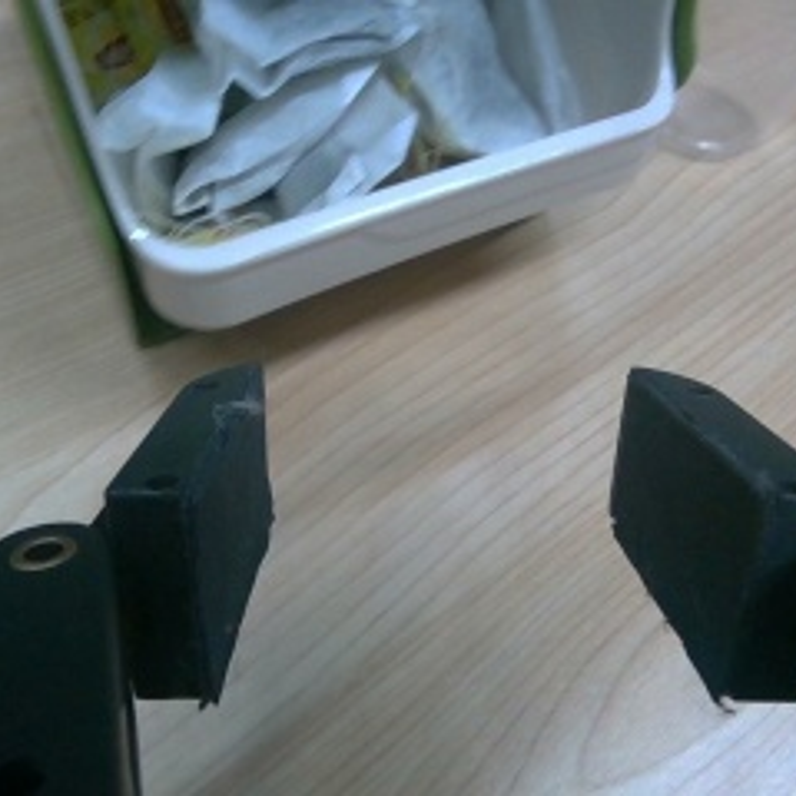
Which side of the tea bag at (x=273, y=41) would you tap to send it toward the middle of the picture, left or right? left
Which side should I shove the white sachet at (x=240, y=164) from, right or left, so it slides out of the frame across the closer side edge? right
